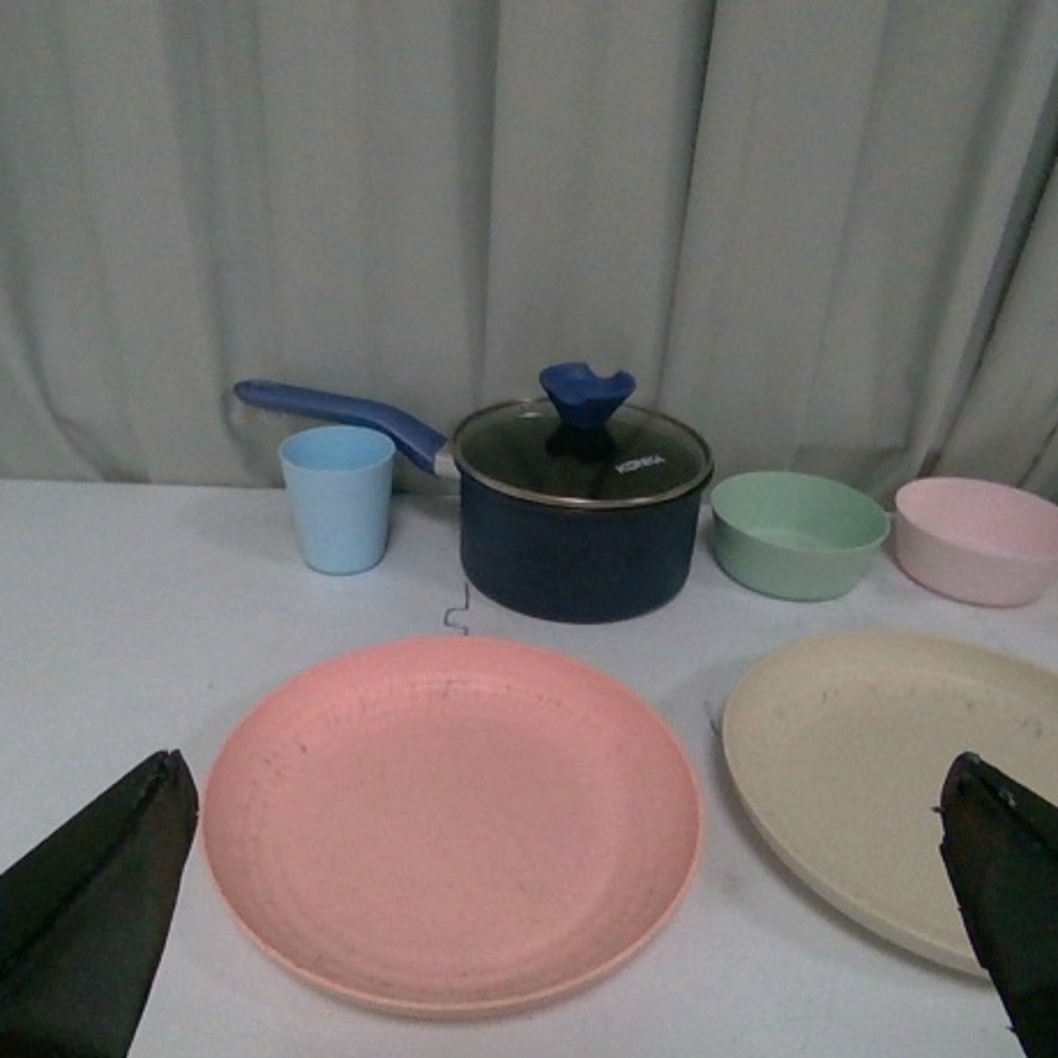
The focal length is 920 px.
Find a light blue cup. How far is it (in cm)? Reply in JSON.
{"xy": [335, 466], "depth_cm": 64.1}
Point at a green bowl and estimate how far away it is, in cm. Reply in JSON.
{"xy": [821, 531], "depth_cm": 66.9}
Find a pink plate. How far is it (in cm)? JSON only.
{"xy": [452, 824], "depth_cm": 43.5}
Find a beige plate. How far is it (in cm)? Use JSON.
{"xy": [847, 727], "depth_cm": 49.6}
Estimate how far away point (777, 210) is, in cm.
58.0
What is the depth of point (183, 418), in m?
0.691
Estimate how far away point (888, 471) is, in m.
0.701
